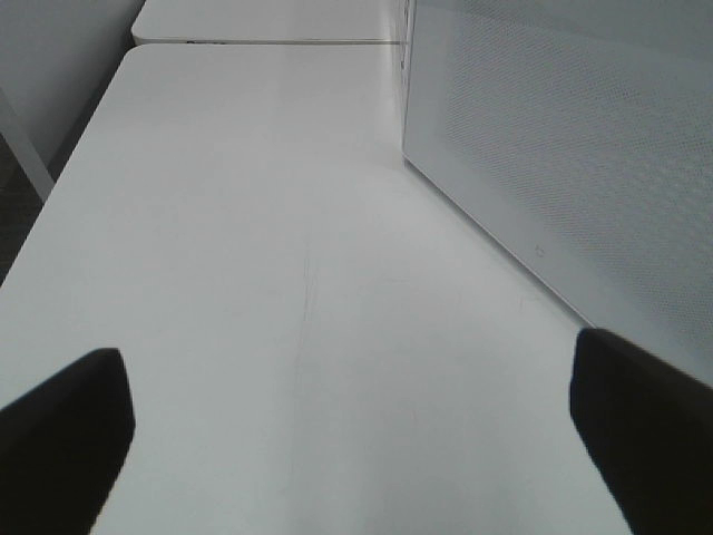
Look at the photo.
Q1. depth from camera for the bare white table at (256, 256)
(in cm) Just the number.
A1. 47.1

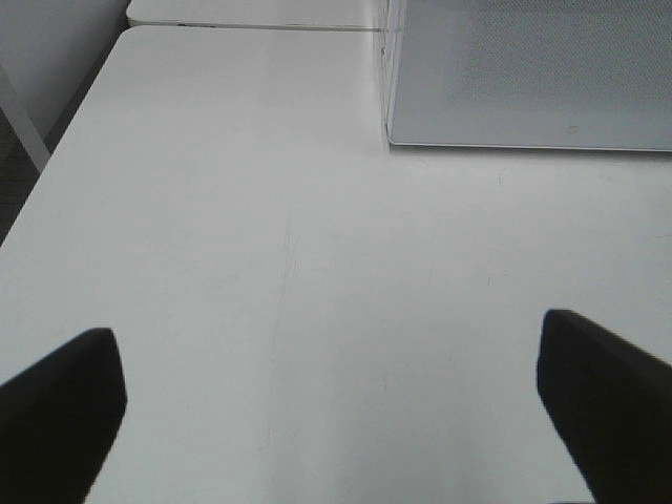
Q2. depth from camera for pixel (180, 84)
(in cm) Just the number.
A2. 62.3

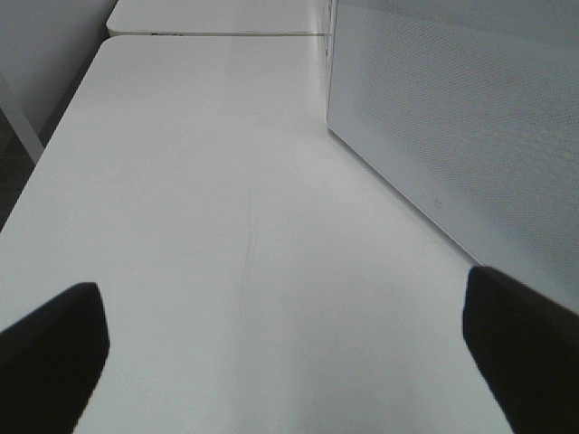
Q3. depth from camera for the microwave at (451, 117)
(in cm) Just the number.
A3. 36.8

